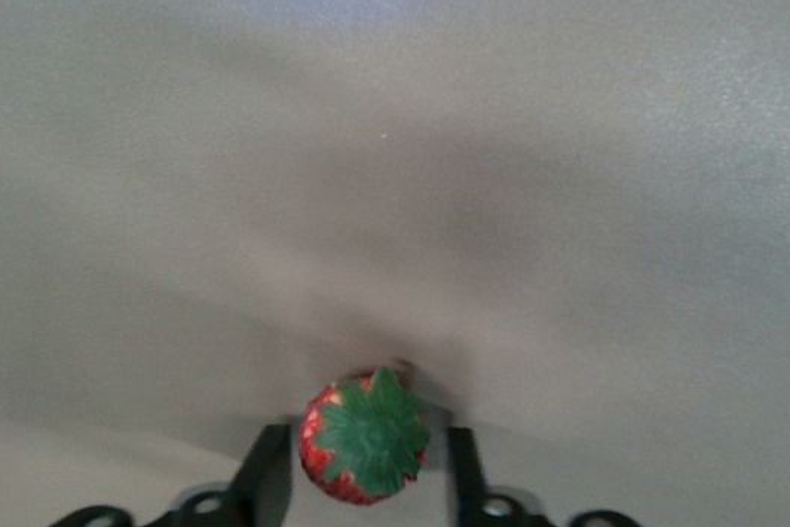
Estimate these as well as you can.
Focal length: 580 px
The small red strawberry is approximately 3.0 centimetres in width.
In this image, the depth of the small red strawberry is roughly 13.2 centimetres.
